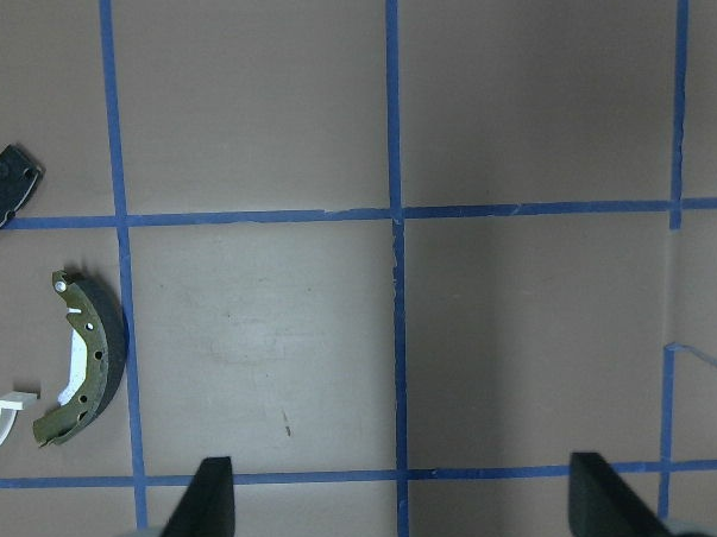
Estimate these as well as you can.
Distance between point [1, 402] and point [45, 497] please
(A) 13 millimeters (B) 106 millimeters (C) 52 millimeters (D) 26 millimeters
(B) 106 millimeters
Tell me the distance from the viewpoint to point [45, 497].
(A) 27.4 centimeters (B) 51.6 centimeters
(B) 51.6 centimeters
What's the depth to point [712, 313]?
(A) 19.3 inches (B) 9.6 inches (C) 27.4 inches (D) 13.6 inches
(A) 19.3 inches
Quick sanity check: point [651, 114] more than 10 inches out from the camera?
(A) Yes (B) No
(A) Yes
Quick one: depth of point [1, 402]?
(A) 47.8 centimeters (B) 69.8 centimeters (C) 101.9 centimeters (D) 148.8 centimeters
(A) 47.8 centimeters
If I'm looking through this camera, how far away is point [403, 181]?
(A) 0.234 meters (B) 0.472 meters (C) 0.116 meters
(B) 0.472 meters
